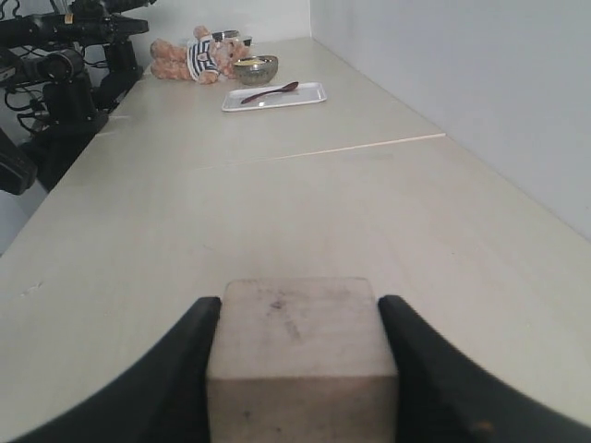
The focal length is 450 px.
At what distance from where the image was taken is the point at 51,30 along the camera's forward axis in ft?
3.421

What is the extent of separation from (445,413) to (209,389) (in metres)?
0.043

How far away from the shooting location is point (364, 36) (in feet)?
4.174

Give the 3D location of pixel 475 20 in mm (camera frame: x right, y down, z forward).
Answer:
(277, -281, 703)

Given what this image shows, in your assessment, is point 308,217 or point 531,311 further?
point 308,217

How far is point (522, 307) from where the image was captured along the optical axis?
17.52 inches

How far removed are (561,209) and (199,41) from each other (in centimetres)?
136.9

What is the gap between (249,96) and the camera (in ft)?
4.104

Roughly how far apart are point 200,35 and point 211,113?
2.138 ft

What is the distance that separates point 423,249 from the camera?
542mm

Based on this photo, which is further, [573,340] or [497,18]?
[497,18]

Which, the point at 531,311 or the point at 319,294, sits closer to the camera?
the point at 319,294

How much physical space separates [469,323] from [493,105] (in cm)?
38.8

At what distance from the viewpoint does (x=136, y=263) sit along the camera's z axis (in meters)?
0.569

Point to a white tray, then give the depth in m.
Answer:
(275, 95), 1.224 m

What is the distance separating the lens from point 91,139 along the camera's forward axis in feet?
3.658

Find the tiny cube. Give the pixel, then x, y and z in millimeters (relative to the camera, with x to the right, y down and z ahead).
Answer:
(300,341), at (1, 28, 94)

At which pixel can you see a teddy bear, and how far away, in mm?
[199,57], 1522 mm

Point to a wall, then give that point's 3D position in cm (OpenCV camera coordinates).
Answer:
[444,73], at (27.2, -23.7, 82.8)

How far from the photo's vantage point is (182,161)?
86.2 centimetres

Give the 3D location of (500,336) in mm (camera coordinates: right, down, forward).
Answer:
(186, 119, 414)

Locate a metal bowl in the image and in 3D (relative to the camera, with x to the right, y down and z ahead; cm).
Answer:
(257, 68), at (-11.2, -41.2, 138.4)
